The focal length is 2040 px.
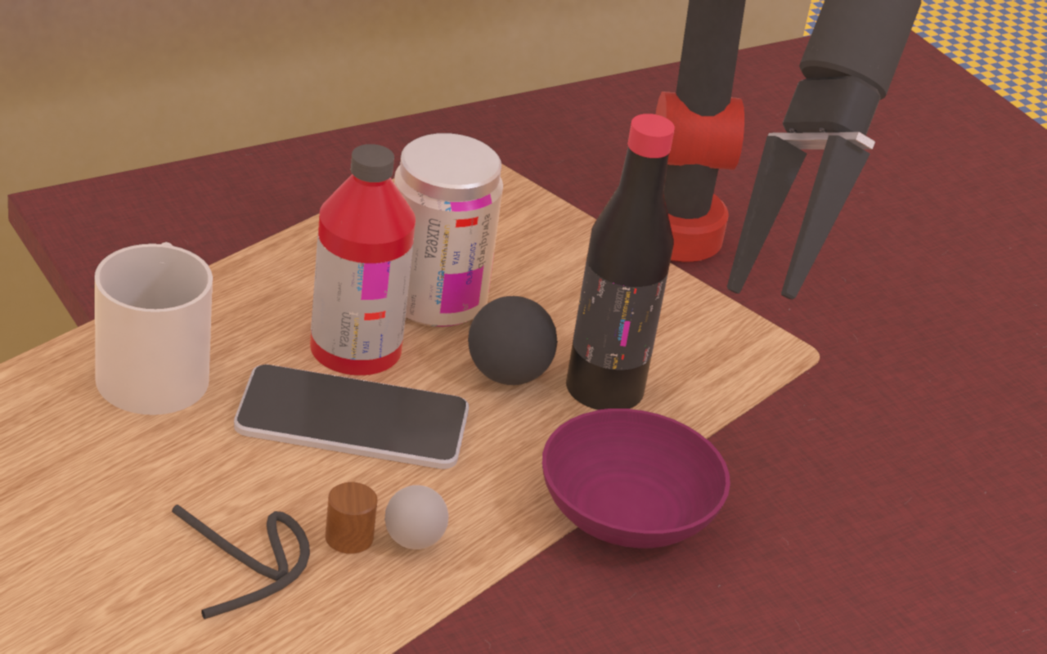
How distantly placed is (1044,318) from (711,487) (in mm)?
415

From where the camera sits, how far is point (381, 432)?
145.1 cm

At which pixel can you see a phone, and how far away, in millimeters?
(352, 416), 1462 millimeters

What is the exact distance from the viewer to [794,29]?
7.337 feet

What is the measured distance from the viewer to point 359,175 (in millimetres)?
1434

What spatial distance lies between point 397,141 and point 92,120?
279 mm

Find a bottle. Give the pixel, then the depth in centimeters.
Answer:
[362, 269], 145.5 centimeters

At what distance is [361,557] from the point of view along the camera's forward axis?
53.48 inches

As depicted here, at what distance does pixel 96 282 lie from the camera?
141.4cm

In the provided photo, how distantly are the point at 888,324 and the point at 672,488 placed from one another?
30.4 cm

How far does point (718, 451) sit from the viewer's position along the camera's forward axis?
1.429 m

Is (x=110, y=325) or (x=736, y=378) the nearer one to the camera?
(x=110, y=325)

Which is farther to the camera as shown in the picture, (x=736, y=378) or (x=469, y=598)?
(x=736, y=378)

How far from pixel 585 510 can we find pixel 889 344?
34.7cm

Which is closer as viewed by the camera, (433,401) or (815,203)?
(815,203)

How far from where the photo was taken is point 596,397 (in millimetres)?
1508

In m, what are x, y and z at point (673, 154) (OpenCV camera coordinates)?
(0.120, -0.138, 1.630)

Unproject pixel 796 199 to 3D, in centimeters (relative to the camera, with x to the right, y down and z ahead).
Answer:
(23.9, -11.2, 178.7)

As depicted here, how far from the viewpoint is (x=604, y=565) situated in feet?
4.533
